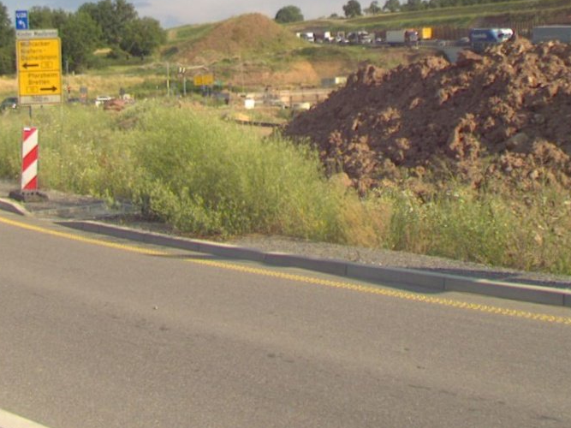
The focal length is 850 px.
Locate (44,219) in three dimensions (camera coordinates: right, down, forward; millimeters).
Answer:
(-3591, 94, 12575)

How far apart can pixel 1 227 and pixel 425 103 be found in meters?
11.7

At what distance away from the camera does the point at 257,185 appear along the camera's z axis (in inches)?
403

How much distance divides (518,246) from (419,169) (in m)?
6.52

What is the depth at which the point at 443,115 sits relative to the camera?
737 inches

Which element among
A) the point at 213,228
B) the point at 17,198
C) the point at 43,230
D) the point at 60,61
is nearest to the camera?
the point at 213,228

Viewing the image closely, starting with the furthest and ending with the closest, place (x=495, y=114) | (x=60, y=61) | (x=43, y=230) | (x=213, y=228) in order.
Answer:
(x=60, y=61), (x=495, y=114), (x=43, y=230), (x=213, y=228)

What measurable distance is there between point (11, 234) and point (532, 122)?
948 cm

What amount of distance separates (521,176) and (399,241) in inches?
133

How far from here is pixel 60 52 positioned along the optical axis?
37968mm

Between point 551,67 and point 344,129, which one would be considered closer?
point 551,67

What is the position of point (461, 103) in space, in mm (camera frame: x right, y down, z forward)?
(3904, -2427, 19312)

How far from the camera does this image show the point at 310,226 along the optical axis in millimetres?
10045

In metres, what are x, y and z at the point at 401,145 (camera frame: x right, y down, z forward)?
(2.57, -1.52, 19.49)

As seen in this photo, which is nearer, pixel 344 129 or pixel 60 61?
pixel 344 129

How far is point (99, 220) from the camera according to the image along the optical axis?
12042 mm

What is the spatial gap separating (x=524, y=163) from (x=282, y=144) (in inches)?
163

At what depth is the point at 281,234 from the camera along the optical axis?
35.0 ft

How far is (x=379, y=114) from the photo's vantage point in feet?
69.6

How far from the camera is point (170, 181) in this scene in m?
11.8

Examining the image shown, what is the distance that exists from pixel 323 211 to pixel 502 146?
6566mm

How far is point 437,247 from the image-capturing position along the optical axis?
10312mm

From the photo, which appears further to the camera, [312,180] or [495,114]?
[495,114]
